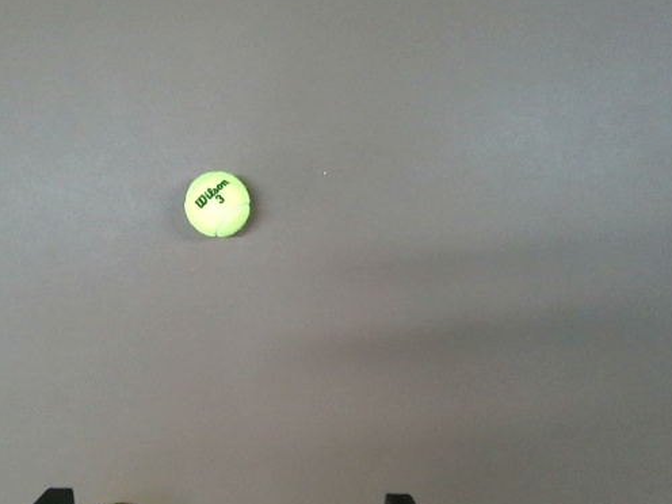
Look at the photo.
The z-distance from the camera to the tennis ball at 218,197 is 53.3cm.
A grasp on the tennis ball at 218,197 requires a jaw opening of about 6.7cm.
